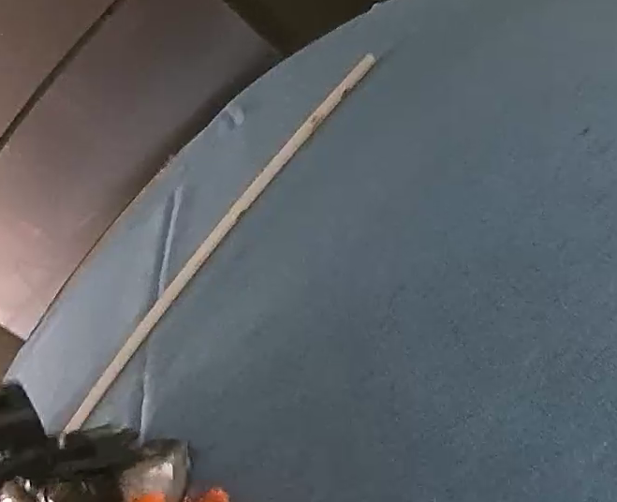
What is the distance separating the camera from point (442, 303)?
201mm

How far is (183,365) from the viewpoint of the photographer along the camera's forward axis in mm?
300

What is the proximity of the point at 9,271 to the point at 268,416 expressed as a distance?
2.143 feet

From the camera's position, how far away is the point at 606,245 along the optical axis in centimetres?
16.8

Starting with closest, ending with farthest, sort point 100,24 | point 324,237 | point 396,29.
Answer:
point 324,237 < point 396,29 < point 100,24

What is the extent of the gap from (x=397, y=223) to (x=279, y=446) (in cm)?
10.8

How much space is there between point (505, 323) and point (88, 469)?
17.0 cm

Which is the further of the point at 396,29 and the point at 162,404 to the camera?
the point at 396,29

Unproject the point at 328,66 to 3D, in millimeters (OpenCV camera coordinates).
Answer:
(18, -154, 460)

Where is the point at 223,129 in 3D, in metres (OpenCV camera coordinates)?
(-0.079, -0.120, 0.550)

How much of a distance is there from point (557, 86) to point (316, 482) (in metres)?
0.202

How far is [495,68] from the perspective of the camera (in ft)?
0.938

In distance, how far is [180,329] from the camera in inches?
12.99

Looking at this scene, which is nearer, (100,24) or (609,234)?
(609,234)

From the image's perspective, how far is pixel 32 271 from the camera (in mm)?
744

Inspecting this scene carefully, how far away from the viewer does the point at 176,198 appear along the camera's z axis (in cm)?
50.5

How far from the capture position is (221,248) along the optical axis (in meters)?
0.366

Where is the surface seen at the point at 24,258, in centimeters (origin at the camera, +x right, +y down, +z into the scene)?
(-38.7, -0.8, 73.2)

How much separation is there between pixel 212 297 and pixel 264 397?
0.106m

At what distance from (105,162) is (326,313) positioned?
524 millimetres

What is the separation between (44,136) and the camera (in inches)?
25.43

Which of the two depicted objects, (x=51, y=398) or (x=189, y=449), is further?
(x=51, y=398)

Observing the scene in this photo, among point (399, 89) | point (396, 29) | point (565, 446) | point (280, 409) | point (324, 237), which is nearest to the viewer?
point (565, 446)
